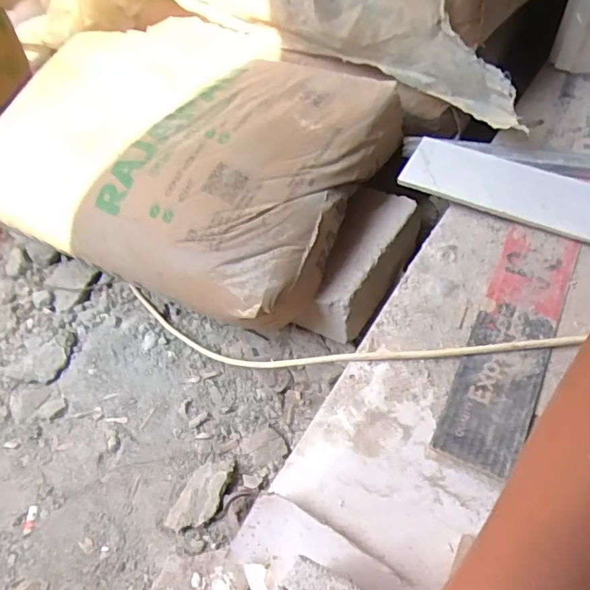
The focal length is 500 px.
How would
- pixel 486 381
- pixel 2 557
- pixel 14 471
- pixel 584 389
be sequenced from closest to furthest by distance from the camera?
pixel 584 389
pixel 486 381
pixel 2 557
pixel 14 471

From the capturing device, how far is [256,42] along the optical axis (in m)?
0.739

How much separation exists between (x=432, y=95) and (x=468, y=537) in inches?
19.97

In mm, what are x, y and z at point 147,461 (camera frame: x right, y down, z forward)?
(-162, 183, 553)

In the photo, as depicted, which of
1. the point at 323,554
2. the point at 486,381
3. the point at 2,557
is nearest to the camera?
the point at 323,554

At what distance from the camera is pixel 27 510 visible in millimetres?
541

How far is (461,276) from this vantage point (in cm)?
51.3

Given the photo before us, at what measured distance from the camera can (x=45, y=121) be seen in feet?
2.365

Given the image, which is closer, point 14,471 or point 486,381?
point 486,381

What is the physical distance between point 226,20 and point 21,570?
0.741m

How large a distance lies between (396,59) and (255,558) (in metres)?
0.558

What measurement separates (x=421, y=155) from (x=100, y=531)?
545 millimetres

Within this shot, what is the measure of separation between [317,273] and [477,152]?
9.94 inches

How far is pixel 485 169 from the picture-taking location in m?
0.585

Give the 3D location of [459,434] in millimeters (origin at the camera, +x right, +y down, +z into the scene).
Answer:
(132, 111, 399)

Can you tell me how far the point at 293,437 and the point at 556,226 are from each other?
36.2 centimetres

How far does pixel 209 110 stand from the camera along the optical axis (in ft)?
1.977

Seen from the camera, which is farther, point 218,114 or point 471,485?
point 218,114

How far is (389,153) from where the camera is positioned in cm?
64.7

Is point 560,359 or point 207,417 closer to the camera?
point 560,359

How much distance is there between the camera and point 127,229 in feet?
1.794

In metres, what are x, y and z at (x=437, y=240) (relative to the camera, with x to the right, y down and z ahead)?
(0.156, -0.060, 0.545)

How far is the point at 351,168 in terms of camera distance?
57.1 centimetres
